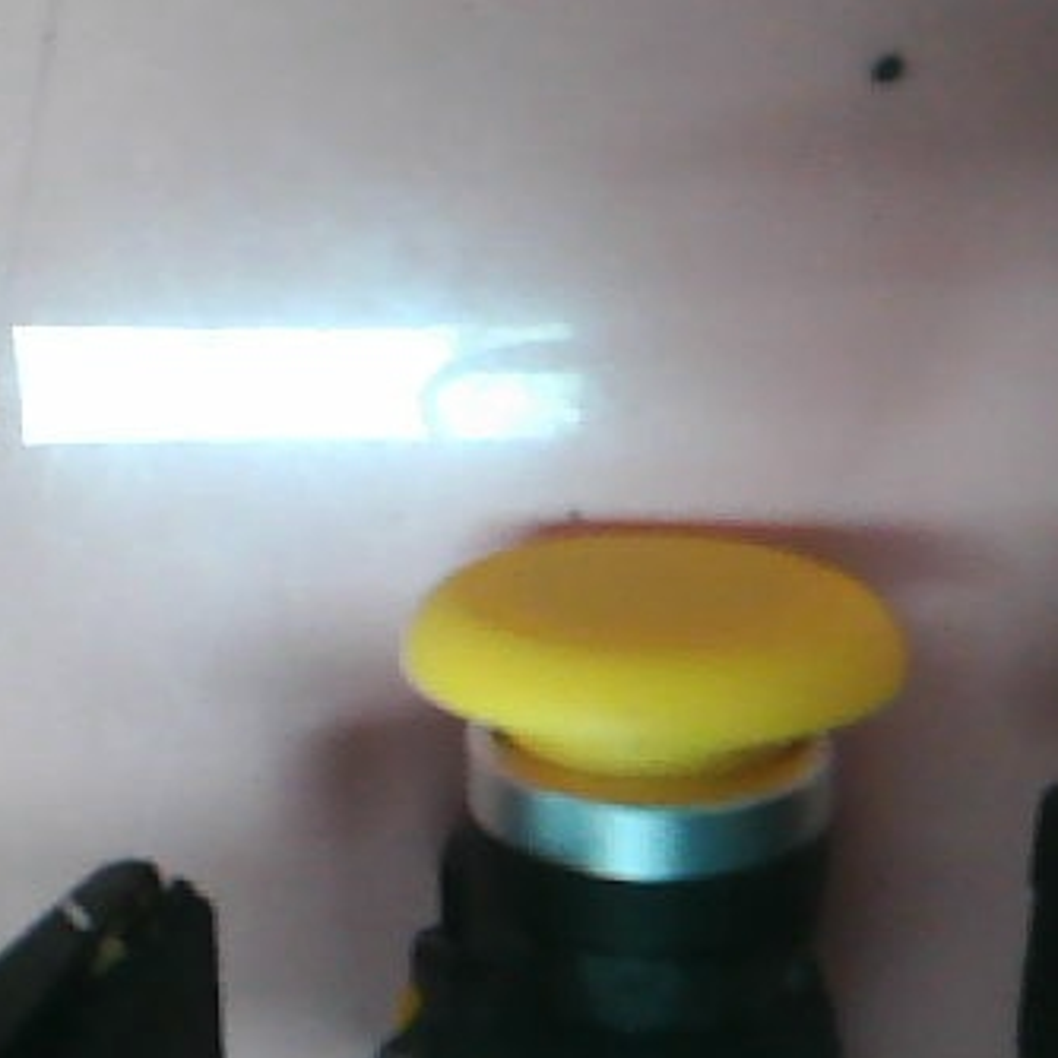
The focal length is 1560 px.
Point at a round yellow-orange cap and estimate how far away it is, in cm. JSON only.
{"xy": [628, 654], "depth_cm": 11.2}
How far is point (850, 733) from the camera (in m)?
0.143
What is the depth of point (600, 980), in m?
0.116
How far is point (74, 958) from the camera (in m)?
0.096
